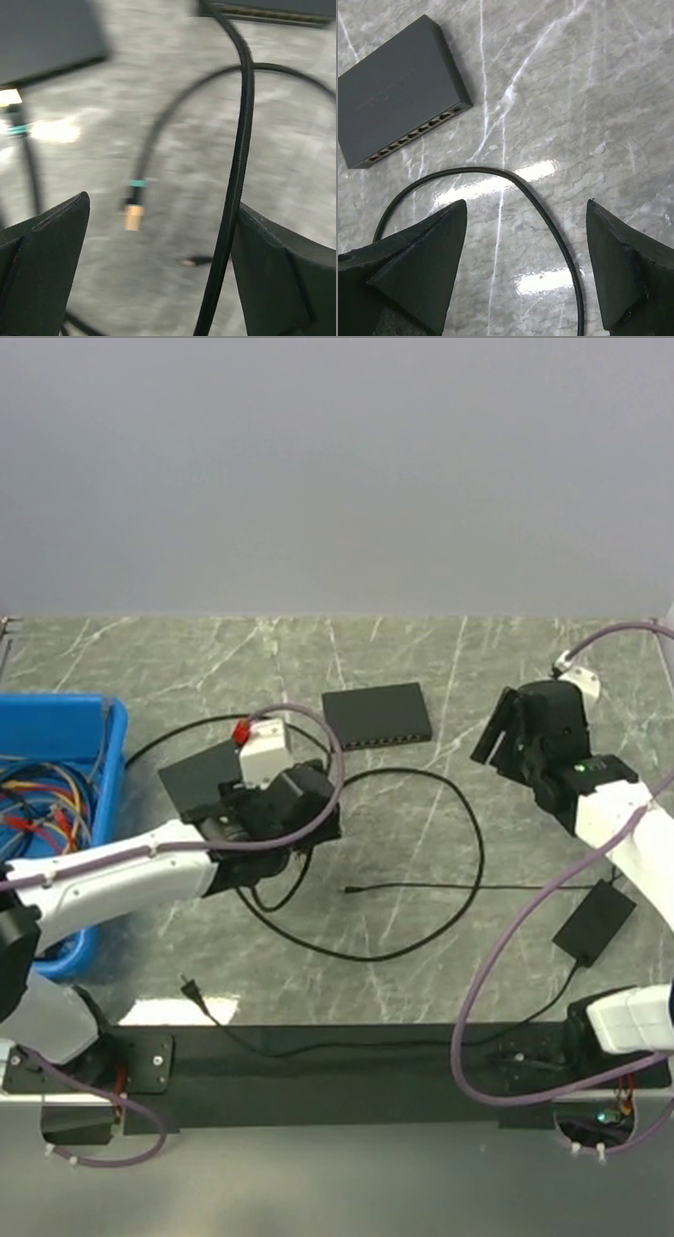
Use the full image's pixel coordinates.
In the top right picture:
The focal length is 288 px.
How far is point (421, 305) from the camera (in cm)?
9.3
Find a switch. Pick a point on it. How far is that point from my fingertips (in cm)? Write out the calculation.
Where the fingertips would meet: pixel (525, 208), depth ≈ 14.9 cm
Switch: pixel (395, 90), depth ≈ 29.6 cm
Ahead = object depth - fingertip depth = 29.6 - 14.9 = 14.7 cm
Right of the fingertips ≈ -14.0 cm
Down from the fingertips ≈ -10.4 cm
Distance = √(ahead² + right² + down²) = √(14.7² + (-14.0)² + (-10.4)²) = 22.8 cm
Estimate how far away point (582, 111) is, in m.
0.264
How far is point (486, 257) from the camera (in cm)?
29.6
